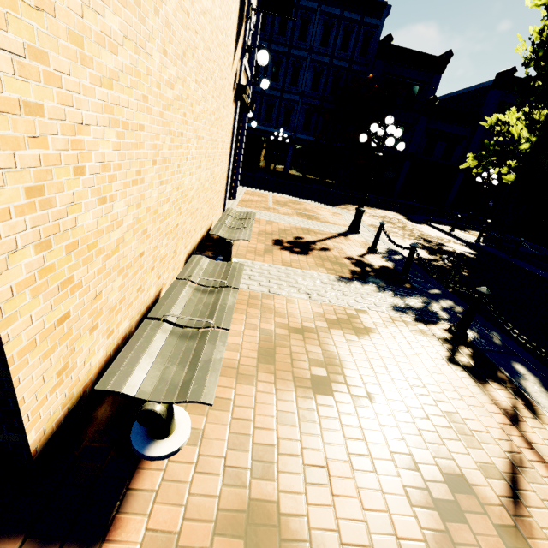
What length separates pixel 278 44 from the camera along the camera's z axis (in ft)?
70.3

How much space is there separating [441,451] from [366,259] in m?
5.28

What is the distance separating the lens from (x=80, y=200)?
1.69 meters

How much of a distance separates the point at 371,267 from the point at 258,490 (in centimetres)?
565

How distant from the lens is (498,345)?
4.33 m

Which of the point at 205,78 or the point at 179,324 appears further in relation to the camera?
the point at 205,78

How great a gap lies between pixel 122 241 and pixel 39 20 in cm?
142

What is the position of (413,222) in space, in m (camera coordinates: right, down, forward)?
(8.20, -3.05, 16.16)

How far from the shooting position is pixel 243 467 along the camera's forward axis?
200 cm

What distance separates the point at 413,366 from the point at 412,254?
10.5 ft

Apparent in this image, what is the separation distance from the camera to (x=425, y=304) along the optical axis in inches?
206

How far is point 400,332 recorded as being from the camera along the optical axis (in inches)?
164

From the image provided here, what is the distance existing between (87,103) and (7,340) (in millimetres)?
1365

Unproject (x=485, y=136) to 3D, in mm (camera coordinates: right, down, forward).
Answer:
(18524, -12061, 24047)

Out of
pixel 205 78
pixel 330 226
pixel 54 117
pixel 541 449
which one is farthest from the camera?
pixel 330 226

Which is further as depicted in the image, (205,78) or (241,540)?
(205,78)

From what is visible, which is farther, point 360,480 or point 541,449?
point 541,449

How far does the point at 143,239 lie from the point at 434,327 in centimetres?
449

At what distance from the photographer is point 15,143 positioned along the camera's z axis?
120 cm

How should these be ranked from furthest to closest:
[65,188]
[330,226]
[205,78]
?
1. [330,226]
2. [205,78]
3. [65,188]

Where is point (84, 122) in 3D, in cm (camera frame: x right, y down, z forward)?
(-111, -88, 160)

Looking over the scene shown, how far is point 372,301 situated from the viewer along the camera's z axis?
192 inches

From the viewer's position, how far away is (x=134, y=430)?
203cm
